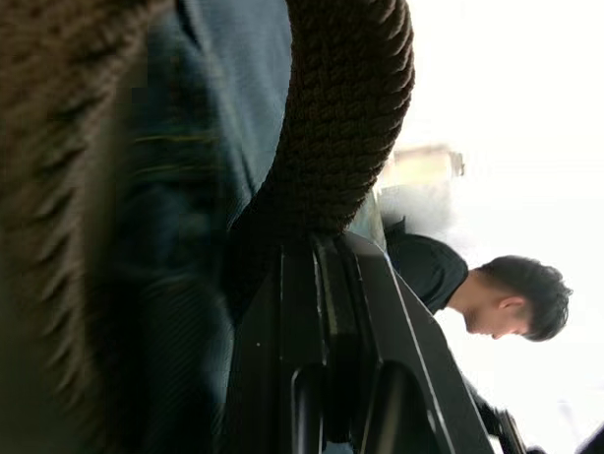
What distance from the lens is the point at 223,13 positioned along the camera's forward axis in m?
0.145

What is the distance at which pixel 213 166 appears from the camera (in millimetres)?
118

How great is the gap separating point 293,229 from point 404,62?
4.6 cm

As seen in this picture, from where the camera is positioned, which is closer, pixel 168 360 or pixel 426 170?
pixel 168 360

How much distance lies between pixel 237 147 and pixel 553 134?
948 mm

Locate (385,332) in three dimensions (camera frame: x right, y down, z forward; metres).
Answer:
(0.013, 0.016, 0.059)

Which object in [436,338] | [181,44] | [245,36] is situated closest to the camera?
[436,338]

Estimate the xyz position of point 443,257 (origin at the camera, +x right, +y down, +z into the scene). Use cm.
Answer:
(35.0, 7.6, 95.4)

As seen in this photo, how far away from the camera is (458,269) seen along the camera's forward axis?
95.4 cm

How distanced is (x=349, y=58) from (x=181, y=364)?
0.072 meters

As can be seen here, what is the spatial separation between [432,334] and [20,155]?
0.077m

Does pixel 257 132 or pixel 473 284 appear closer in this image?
pixel 257 132

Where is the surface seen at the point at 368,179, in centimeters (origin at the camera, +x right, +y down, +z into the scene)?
(1.5, -1.1, 8.9)

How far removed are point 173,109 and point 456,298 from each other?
0.999 metres

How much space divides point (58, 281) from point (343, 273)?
51 mm

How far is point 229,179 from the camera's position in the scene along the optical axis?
4.89 inches

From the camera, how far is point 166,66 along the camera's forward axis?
106mm

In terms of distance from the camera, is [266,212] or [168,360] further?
[266,212]

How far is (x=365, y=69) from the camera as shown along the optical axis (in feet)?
0.256

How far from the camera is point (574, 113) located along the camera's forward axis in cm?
81.6

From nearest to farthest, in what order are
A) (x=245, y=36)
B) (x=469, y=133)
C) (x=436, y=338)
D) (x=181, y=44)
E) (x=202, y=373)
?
(x=436, y=338)
(x=202, y=373)
(x=181, y=44)
(x=245, y=36)
(x=469, y=133)

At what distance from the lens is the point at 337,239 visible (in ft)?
0.297

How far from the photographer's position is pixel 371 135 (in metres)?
0.084
